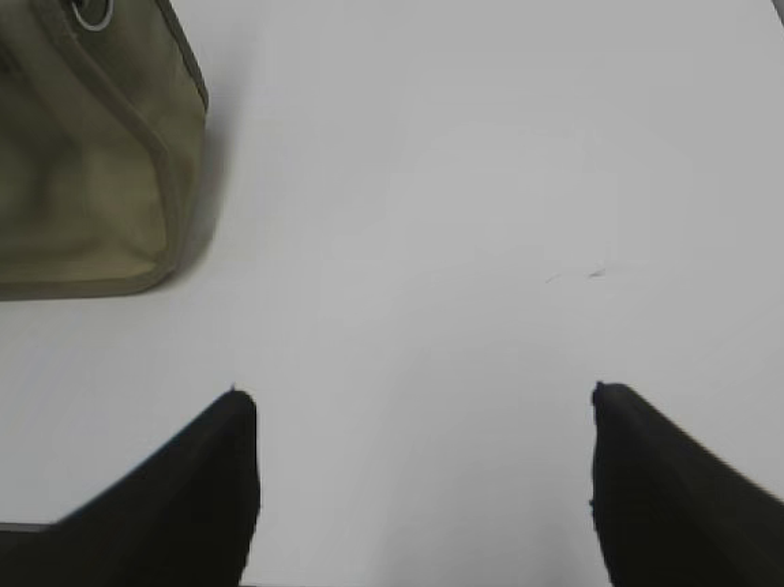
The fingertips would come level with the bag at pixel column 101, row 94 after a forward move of 22 centimetres.
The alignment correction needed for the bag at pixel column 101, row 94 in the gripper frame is 14 centimetres left and 3 centimetres up.
